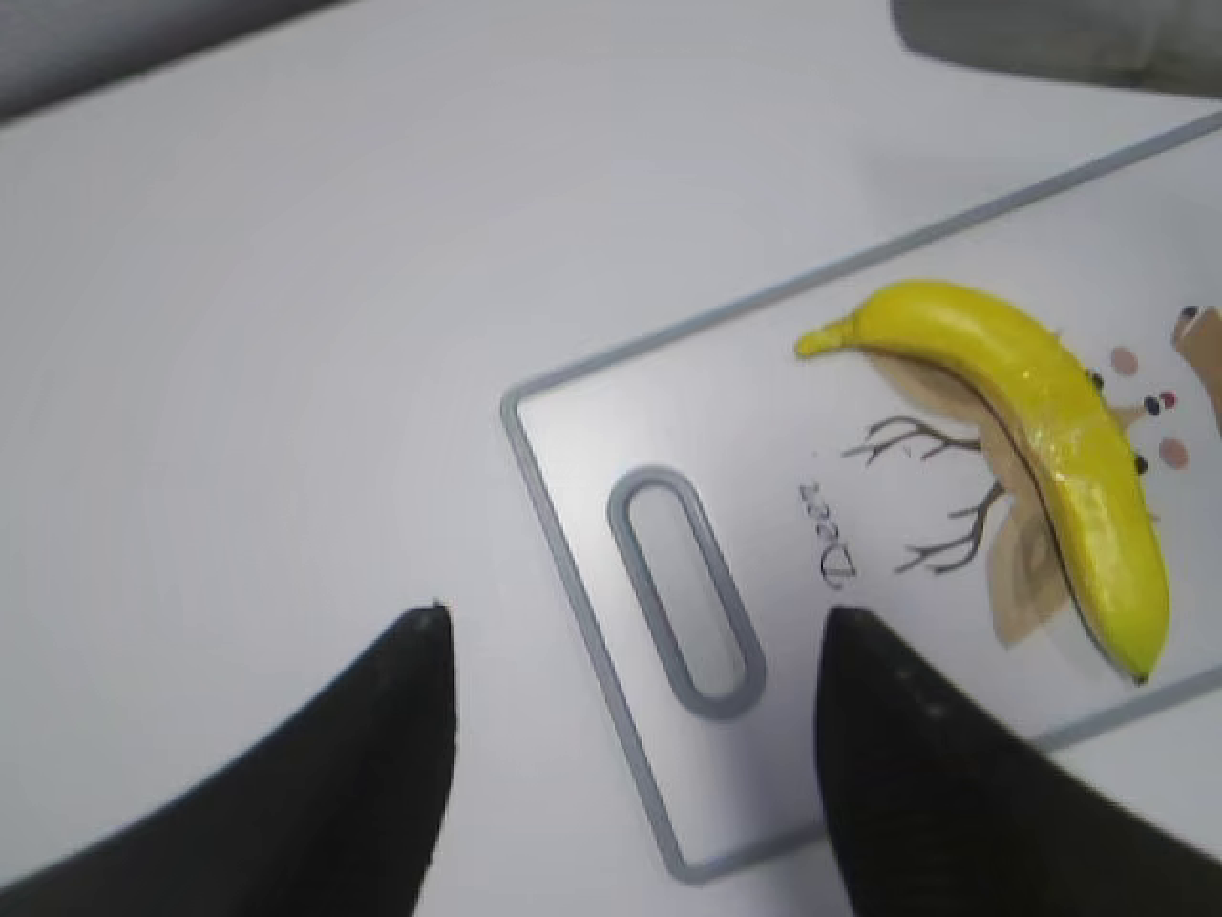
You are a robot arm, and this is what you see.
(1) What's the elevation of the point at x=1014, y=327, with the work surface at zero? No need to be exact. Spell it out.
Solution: Four centimetres
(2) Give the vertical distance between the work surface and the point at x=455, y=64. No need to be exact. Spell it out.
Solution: Zero centimetres
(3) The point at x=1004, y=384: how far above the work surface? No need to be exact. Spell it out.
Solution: Four centimetres
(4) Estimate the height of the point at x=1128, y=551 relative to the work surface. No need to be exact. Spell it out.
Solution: Four centimetres
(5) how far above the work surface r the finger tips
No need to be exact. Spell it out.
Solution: Twenty-eight centimetres
